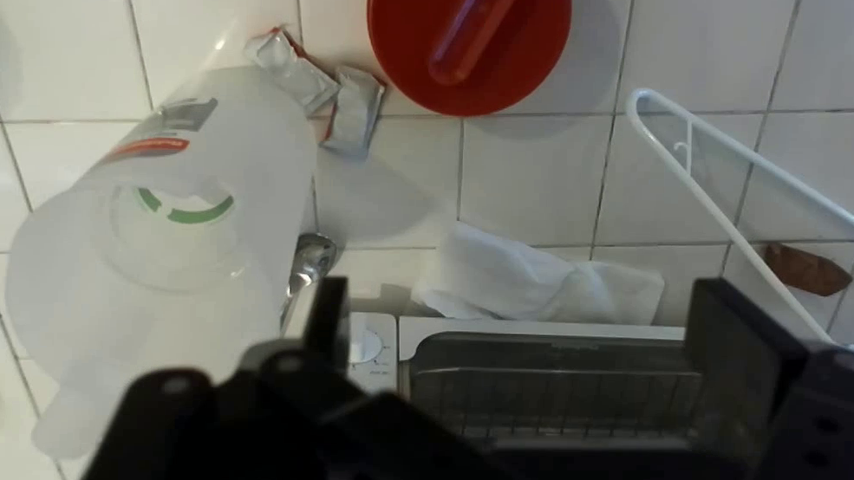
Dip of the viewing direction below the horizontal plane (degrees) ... 59 deg
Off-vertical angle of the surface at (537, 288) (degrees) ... 78 deg
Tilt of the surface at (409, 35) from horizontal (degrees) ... 8 deg
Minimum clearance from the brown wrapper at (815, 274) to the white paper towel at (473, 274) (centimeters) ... 8.2 centimetres
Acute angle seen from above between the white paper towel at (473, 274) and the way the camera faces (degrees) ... 70 deg
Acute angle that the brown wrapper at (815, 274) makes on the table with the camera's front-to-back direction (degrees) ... 69 deg
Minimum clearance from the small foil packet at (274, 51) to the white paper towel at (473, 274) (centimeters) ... 14.0 centimetres
